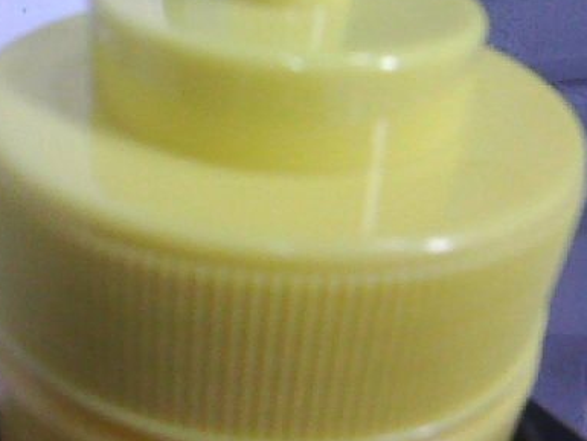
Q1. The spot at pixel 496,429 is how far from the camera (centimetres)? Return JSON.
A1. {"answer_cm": 7.6}

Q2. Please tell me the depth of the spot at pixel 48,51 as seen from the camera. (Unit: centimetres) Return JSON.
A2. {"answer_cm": 7.7}

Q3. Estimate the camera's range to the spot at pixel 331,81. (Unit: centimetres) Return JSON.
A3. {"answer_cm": 6.1}

